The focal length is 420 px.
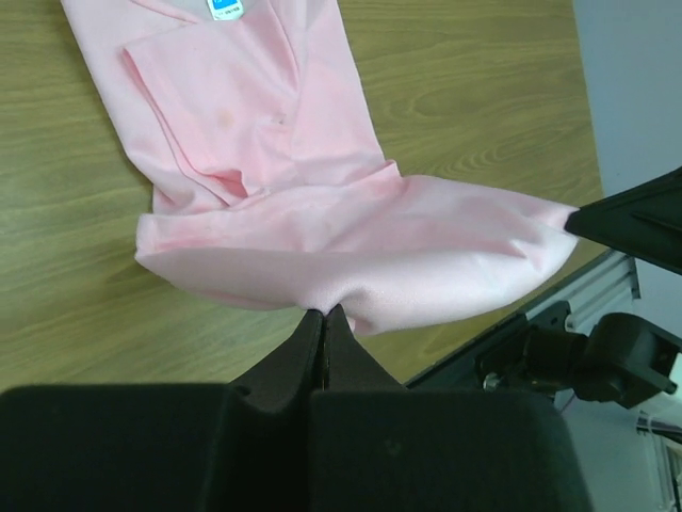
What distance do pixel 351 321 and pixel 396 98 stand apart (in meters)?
0.316

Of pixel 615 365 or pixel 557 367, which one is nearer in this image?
pixel 615 365

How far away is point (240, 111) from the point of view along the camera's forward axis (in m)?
0.310

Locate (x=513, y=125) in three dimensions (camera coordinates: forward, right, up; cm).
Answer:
(51.2, 20.9, 16.8)

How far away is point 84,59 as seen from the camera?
0.847 ft

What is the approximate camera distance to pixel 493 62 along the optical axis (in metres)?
0.493

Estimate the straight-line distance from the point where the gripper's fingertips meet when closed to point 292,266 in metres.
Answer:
0.021

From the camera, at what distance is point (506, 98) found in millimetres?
506

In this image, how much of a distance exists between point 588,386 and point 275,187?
36.7cm

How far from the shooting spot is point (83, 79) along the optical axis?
0.853 feet

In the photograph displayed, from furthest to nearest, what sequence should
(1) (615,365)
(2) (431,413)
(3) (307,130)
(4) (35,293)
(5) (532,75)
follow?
(5) (532,75), (1) (615,365), (3) (307,130), (4) (35,293), (2) (431,413)

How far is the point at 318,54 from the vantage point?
0.350 metres

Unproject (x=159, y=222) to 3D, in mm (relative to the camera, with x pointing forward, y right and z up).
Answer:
(267, -119, 25)

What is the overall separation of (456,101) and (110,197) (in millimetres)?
358

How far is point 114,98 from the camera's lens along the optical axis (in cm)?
26.4

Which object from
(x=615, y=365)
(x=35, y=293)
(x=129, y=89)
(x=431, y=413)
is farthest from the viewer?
(x=615, y=365)

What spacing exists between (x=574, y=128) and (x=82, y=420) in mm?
696

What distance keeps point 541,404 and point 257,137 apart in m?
0.310

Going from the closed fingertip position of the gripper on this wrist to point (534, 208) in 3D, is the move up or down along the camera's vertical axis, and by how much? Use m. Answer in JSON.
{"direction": "up", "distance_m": 0.052}

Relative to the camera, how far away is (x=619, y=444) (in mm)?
663

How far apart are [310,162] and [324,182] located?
0.068ft

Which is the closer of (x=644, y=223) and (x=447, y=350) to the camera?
(x=644, y=223)

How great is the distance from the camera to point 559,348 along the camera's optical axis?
0.467 m

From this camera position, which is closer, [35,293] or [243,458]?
[243,458]

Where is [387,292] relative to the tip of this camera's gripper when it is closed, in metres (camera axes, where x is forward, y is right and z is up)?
(0.002, 0.022, 0.007)

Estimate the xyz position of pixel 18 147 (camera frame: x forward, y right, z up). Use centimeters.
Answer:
(24.2, -19.0, 6.6)

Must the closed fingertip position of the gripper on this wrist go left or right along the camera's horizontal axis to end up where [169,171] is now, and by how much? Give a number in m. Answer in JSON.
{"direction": "left", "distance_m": 0.111}
